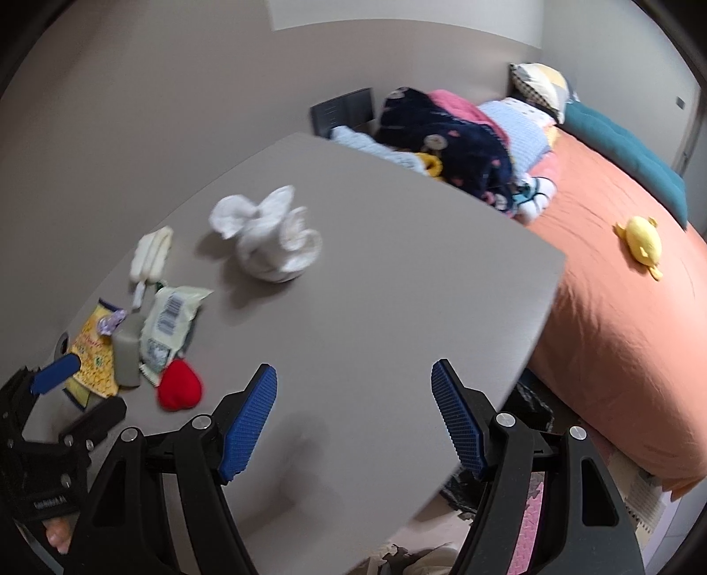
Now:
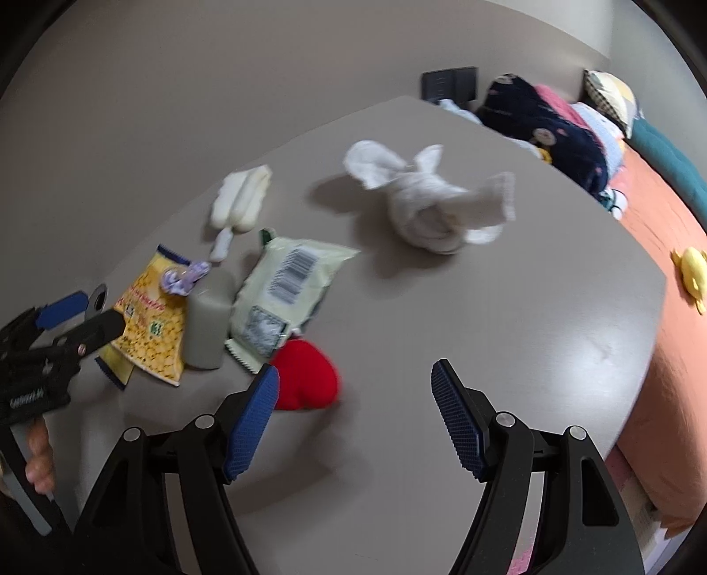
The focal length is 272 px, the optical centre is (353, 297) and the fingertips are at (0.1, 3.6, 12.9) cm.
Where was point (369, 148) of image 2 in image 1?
[228, 203]
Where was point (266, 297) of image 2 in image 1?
[156, 332]
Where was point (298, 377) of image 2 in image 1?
[175, 387]
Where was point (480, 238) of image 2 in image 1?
[296, 266]
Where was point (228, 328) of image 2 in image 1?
[139, 356]
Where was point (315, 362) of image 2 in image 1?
[183, 374]
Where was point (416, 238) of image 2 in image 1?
[255, 273]
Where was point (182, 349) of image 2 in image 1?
[115, 374]
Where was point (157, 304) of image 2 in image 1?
[97, 343]
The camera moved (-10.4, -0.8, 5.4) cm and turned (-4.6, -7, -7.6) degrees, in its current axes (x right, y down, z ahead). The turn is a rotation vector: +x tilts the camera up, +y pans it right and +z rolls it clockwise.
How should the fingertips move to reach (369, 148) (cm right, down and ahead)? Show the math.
Same point in image 1: (228, 203)
Lens distortion: too large to triangulate
Depth ≈ 21.8 cm
Right of the camera ≈ 1.4 cm
Down from the camera ≈ -13.3 cm
Offset = (right, down, depth) − fingertips = (1.4, -13.3, 21.8) − (0.1, 3.6, 12.9) = (1.3, -16.9, 8.9) cm
Is that point where the fingertips would close? no
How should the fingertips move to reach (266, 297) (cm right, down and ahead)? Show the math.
Same point in image 1: (156, 332)
Lens distortion: too large to triangulate
Depth ≈ 17.4 cm
Right of the camera ≈ -5.8 cm
Down from the camera ≈ 0.0 cm
Offset = (right, down, depth) − fingertips = (-5.8, 0.0, 17.4) − (0.1, 3.6, 12.9) = (-5.9, -3.6, 4.5) cm
Is that point where the fingertips would close? no
